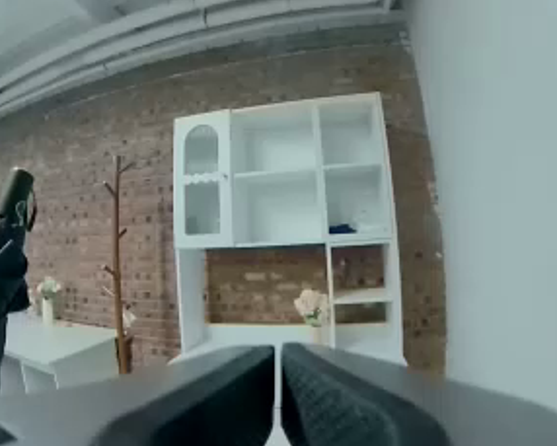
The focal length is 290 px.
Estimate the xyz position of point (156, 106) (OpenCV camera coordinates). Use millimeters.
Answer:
(-816, -772, 1796)

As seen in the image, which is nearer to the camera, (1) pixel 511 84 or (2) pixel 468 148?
(1) pixel 511 84

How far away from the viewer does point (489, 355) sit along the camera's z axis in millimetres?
955

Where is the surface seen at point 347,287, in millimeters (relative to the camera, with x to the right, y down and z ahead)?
(360, 338, 1510)

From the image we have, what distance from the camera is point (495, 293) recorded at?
3.062 feet

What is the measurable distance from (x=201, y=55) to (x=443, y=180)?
5.480 ft

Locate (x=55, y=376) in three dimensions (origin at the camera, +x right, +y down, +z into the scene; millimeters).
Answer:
(-1075, 762, 1158)

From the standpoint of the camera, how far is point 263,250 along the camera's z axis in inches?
63.11

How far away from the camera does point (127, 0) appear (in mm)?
1621

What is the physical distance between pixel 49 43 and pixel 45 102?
500mm

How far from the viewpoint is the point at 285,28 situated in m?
1.631

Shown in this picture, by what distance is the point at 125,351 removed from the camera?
1.305 metres

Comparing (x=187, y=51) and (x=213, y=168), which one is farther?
(x=187, y=51)

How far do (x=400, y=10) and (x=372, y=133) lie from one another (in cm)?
96.4

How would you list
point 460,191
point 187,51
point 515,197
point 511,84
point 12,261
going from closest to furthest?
point 12,261
point 511,84
point 515,197
point 460,191
point 187,51

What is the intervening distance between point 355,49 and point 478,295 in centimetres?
147.1

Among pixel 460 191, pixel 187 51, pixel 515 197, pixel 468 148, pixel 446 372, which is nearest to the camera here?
pixel 515 197

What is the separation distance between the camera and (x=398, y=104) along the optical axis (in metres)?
1.506

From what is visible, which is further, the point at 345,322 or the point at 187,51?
the point at 187,51

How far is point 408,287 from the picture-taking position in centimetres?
146.0

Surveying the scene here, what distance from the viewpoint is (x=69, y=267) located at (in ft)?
6.152

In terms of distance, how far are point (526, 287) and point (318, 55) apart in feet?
5.173

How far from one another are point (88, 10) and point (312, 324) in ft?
7.507
